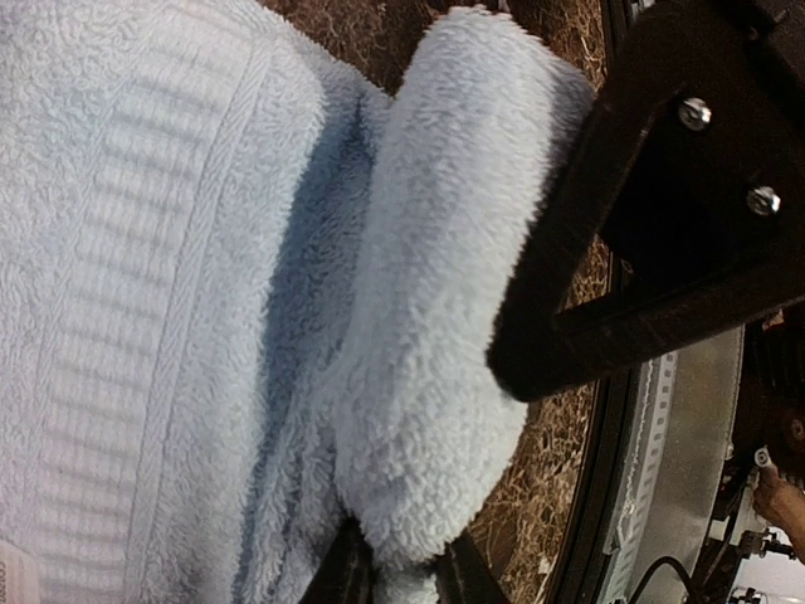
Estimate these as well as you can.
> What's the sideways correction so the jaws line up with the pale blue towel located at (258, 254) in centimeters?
left 3 centimeters
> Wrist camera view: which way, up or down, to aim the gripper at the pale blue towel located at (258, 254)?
up
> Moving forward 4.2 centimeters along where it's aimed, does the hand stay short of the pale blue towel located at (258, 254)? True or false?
false
